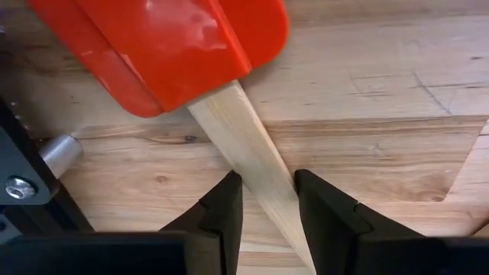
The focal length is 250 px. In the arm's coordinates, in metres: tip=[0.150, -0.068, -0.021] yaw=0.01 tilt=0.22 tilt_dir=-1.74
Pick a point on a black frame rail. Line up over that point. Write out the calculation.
Black frame rail: pixel (30, 176)
Where the gripper would land: (269, 182)
Offset right in the image ≈ -0.081 m
Offset up in the image ≈ 0.021 m
Image right, in the arm's axes = (cos(yaw), sin(yaw)) = (cos(0.01), sin(0.01)) = (1.000, 0.010)
Image up, in the arm's axes = (-sin(yaw), cos(yaw)) = (-0.010, 1.000)
Move = offset right × image right + offset up × image up = -0.081 × (1.000, 0.010) + 0.021 × (-0.010, 1.000) = (-0.081, 0.020) m
New position = tip + move = (0.150, -0.068) + (-0.081, 0.020) = (0.069, -0.048) m
Length of the move = √((-0.081)² + 0.020²) = 0.083 m
Lined up already (within 0.02 m)? 0.083 ≥ 0.02, so no
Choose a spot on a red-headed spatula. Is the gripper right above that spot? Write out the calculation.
Red-headed spatula: pixel (164, 46)
Where the gripper would land: (269, 182)
Offset right in the image ≈ -0.030 m
Offset up in the image ≈ 0.060 m
Image right, in the arm's axes = (cos(yaw), sin(yaw)) = (cos(0.01), sin(0.01)) = (1.000, 0.010)
Image up, in the arm's axes = (-sin(yaw), cos(yaw)) = (-0.010, 1.000)
Move = offset right × image right + offset up × image up = -0.030 × (1.000, 0.010) + 0.060 × (-0.010, 1.000) = (-0.031, 0.060) m
New position = tip + move = (0.150, -0.068) + (-0.031, 0.060) = (0.119, -0.008) m
Length of the move = √((-0.031)² + 0.060²) = 0.068 m
Lined up (within 0.02 m)? 0.068 ≥ 0.02, so no
